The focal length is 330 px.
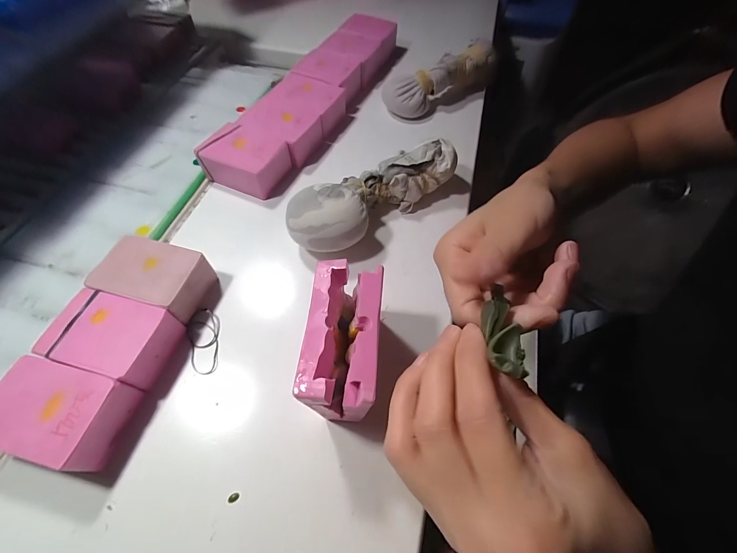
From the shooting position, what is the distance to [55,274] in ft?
0.868

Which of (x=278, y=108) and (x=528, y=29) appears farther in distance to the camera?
(x=528, y=29)

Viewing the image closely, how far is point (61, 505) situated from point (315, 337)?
18.2 cm

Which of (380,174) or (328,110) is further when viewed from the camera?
(328,110)

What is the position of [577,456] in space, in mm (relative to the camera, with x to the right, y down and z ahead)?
(81, 70, 128)

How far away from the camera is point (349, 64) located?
385 mm

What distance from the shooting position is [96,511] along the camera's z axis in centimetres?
19.2

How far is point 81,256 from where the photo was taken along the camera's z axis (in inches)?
10.84

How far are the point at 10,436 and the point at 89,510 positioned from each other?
0.060 m

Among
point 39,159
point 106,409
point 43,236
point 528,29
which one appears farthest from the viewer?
point 528,29

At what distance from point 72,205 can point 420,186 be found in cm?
32.5

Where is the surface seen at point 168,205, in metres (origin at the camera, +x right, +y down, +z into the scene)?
(-0.187, -0.066, 0.307)

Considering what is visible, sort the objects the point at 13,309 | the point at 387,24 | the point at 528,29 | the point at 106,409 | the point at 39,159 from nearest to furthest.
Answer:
the point at 106,409
the point at 13,309
the point at 39,159
the point at 387,24
the point at 528,29

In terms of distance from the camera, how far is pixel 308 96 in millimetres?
361

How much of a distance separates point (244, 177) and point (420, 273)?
0.617ft

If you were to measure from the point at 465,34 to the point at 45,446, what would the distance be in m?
0.934

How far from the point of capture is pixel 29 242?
0.285m

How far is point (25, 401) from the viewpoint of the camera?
0.191 meters

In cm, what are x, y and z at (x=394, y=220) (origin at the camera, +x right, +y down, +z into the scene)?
(2.5, -5.3, 31.2)

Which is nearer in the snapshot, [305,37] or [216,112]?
[216,112]

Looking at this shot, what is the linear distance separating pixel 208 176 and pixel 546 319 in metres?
0.325

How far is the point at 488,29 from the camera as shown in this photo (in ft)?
2.438

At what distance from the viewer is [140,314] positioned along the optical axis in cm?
22.3
